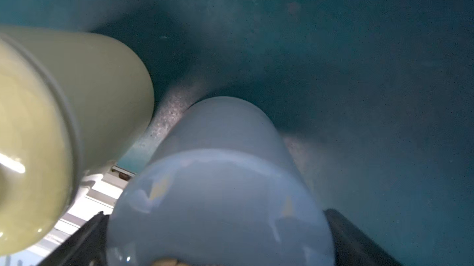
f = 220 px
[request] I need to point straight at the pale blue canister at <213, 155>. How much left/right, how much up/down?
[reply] right by 0.0 centimeters, up by 4.5 centimeters
